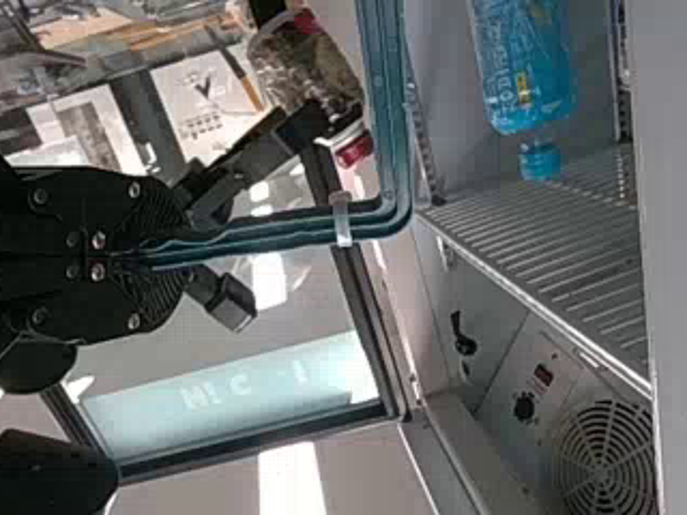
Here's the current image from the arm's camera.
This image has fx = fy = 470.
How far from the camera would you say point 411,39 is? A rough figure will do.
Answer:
552 mm
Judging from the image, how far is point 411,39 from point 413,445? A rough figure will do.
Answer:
558 mm
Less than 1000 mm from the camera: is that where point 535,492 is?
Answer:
yes
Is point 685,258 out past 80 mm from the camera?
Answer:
yes
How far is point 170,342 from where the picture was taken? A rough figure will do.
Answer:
709 mm
